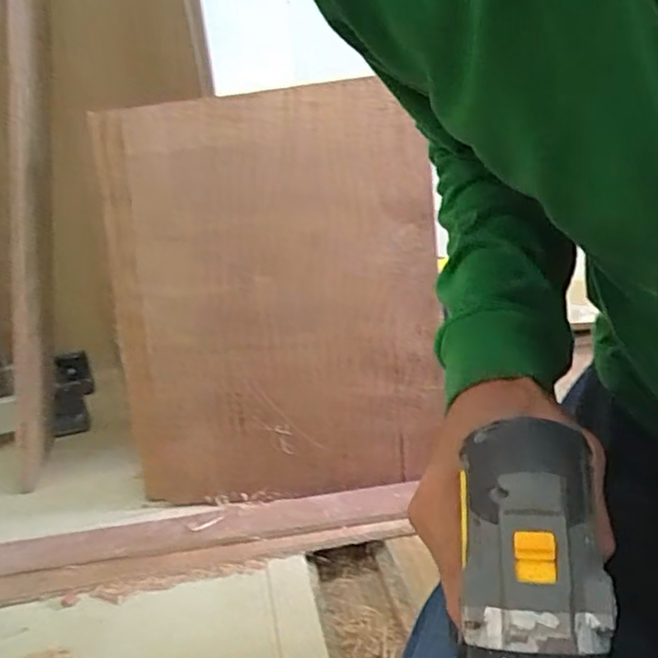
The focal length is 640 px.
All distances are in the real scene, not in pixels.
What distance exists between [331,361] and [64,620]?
44.7cm

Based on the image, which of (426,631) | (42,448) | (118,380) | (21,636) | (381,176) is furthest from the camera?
(118,380)

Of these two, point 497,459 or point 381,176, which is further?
point 381,176

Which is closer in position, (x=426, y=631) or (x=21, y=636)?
(x=426, y=631)

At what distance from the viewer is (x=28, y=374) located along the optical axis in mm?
952

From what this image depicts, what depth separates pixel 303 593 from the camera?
71.9 centimetres

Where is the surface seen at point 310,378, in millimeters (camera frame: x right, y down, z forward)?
(-25, 69, 882)

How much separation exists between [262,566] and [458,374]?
51.6 cm

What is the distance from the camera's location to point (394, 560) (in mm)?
764

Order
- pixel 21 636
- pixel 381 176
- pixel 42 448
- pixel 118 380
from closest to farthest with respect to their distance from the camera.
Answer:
pixel 21 636
pixel 381 176
pixel 42 448
pixel 118 380

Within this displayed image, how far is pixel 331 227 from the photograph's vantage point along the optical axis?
0.856 metres

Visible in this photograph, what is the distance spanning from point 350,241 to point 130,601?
51.7 cm

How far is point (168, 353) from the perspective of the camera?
89.4 cm

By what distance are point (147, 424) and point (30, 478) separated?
311 millimetres

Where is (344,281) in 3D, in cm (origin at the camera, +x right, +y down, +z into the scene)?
(2.1, -6.4, 86.6)

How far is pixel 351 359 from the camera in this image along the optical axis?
876mm

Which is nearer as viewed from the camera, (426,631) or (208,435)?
(426,631)

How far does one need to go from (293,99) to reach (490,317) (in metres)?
0.572

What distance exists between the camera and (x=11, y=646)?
70.1cm

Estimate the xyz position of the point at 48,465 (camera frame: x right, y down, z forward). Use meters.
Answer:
(-0.483, 0.235, 1.106)

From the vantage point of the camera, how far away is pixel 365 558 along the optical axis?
2.719 ft

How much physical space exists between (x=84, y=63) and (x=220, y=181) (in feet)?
1.669

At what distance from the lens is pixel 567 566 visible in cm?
22.0
